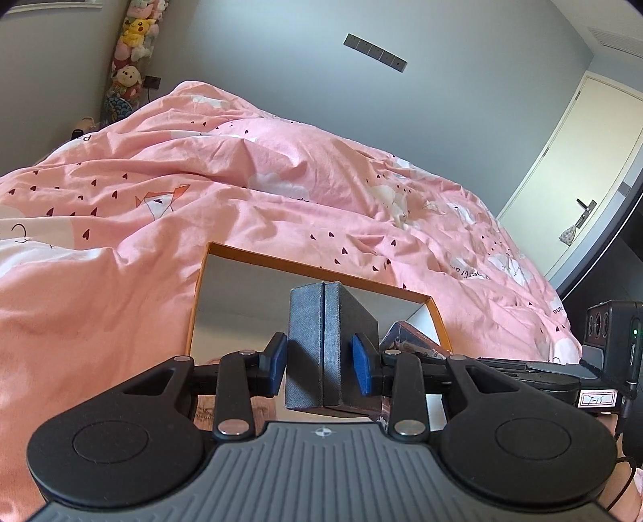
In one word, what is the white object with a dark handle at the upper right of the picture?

Door

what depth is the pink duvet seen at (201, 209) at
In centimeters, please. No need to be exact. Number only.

43

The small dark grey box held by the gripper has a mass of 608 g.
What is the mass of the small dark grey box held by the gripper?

608 g

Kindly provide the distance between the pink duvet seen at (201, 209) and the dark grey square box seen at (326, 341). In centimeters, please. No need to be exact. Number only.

38

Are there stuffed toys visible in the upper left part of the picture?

Yes, there are.

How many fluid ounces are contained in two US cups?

16 fluid ounces

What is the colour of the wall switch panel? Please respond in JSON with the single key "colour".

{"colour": "black"}

